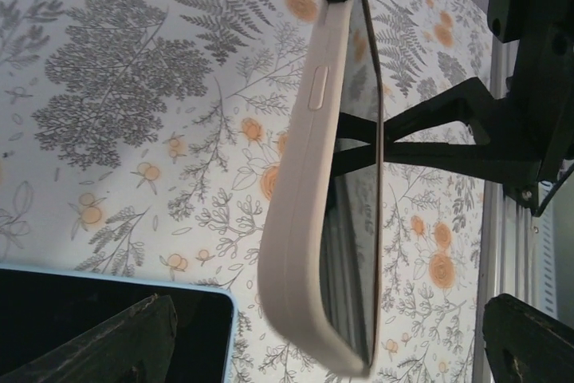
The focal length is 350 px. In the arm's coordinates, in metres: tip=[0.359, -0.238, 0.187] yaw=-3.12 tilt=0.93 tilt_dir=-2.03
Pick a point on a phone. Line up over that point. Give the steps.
Phone: pixel (45, 306)
Where the gripper would land: (200, 317)
Gap right in the picture ≈ -0.086 m
Gap up in the picture ≈ 0.006 m
Picture right, in the arm's axes = (cos(yaw), sin(yaw)) = (cos(-3.12), sin(-3.12)) = (-1.000, -0.022)
Picture up, in the arm's axes = (-sin(yaw), cos(yaw)) = (0.022, -1.000)
Move = gap right * picture right + gap up * picture up = -0.086 * (-1.000, -0.022) + 0.006 * (0.022, -1.000) = (0.086, -0.004) m
Goal = tip + move = (0.359, -0.238) + (0.086, -0.004) = (0.445, -0.242) m
Distance to move = sqrt(0.086^2 + (-0.004)^2) = 0.086 m
Lined up before the move (within 0.02 m)? 0.086 >= 0.02, so no
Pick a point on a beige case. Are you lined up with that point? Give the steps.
Beige case: pixel (288, 269)
Where the gripper would land: (200, 317)
Gap right in the picture ≈ -0.025 m (measured parallel to the ground, though from here the point appears right of the landing spot)
Gap up in the picture ≈ 0.008 m
Picture right, in the arm's axes = (cos(yaw), sin(yaw)) = (cos(-3.12), sin(-3.12)) = (-1.000, -0.022)
Picture up, in the arm's axes = (-sin(yaw), cos(yaw)) = (0.022, -1.000)
Move = gap right * picture right + gap up * picture up = -0.025 * (-1.000, -0.022) + 0.008 * (0.022, -1.000) = (0.025, -0.007) m
Goal = tip + move = (0.359, -0.238) + (0.025, -0.007) = (0.384, -0.245) m
Distance to move = sqrt(0.025^2 + (-0.007)^2) = 0.026 m
Lined up (within 0.02 m)? 0.026 >= 0.02, so no
